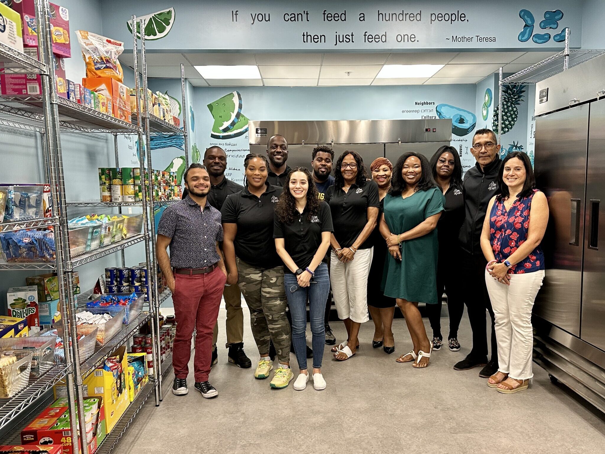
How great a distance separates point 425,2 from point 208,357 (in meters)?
3.88

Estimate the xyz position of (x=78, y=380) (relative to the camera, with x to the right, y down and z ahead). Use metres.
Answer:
(-1.05, 0.72, 2.13)

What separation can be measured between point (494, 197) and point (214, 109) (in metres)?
4.81

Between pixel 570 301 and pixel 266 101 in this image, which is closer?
pixel 570 301

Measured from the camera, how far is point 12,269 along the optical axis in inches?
85.9

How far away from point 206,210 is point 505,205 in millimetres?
2082

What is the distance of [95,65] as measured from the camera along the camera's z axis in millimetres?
2652

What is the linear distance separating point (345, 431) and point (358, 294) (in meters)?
1.17

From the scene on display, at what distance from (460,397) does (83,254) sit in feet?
8.38

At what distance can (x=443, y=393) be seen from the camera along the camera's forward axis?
307cm

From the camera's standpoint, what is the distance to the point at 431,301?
3.37 meters

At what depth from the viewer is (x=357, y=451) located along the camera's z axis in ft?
8.02

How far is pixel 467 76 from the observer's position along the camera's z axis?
6.10m

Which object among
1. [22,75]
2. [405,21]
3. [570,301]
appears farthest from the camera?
[405,21]

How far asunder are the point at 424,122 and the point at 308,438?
4.64 m

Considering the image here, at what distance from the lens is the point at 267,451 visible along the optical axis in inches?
98.1

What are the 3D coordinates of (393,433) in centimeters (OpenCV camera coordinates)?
(55, 124, 260)

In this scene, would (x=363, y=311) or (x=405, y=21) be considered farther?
(x=405, y=21)

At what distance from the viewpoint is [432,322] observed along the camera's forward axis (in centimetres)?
396

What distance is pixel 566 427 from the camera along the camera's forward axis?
2.58 metres

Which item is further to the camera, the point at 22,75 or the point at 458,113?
the point at 458,113

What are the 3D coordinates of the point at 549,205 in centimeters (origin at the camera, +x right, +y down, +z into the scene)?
(177, -15, 303)

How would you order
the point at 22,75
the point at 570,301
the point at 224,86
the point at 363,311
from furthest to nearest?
the point at 224,86 > the point at 363,311 > the point at 570,301 > the point at 22,75
